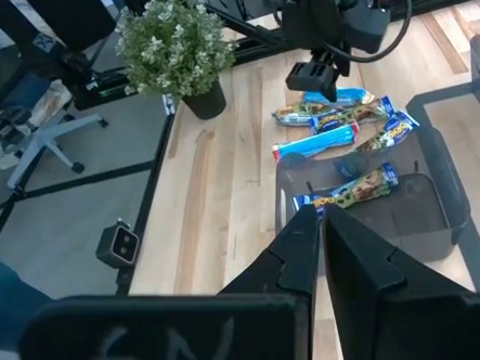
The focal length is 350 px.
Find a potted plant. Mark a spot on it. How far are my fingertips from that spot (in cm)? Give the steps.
Where the fingertips would meet: pixel (326, 221), depth ~ 10.9 cm
Potted plant: pixel (176, 51), depth ~ 52.0 cm
Ahead = object depth - fingertip depth = 52.0 - 10.9 = 41.1 cm
Right of the fingertips ~ -18.2 cm
Down from the fingertips ~ -18.1 cm
Distance = sqrt(ahead**2 + right**2 + down**2) = sqrt(41.1**2 + (-18.2)**2 + (-18.1)**2) = 48.5 cm
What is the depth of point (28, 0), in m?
2.65
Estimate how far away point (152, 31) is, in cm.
53.4
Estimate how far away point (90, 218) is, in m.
1.79
